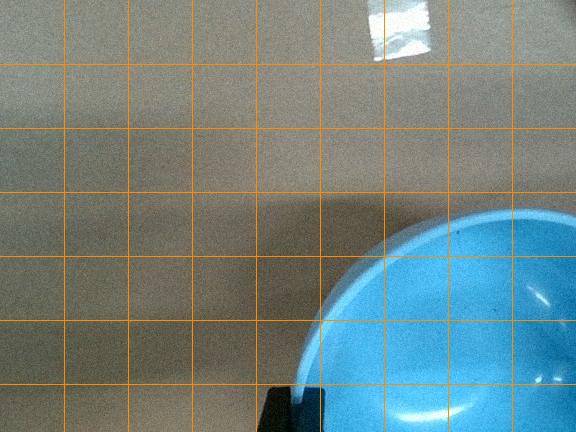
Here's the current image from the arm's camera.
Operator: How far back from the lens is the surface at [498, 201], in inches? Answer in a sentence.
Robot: The camera sees the surface at [498, 201] at a depth of 8.7 in.
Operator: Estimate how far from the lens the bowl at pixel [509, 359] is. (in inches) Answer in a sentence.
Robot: The z-distance from the camera to the bowl at pixel [509, 359] is 7.2 in.
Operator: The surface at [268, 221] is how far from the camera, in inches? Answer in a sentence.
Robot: The depth at the surface at [268, 221] is 8.5 in.
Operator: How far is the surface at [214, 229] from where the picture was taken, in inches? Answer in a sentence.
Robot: The image puts the surface at [214, 229] at a depth of 8.5 in.
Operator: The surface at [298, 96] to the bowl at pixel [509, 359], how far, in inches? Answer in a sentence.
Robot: The 3D distance between the surface at [298, 96] and the bowl at pixel [509, 359] comes to 5.4 in.
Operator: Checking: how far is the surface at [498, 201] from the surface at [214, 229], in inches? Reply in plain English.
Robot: Straight-line distance, the surface at [498, 201] to the surface at [214, 229]: 5.2 in.
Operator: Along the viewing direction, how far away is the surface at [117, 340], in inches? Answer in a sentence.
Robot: The depth of the surface at [117, 340] is 8.9 in.
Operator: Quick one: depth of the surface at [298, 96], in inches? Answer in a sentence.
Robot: In this image, the depth of the surface at [298, 96] is roughly 8.0 in.
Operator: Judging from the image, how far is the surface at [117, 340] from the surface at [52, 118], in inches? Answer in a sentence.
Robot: The distance from the surface at [117, 340] to the surface at [52, 118] is 4.0 in.
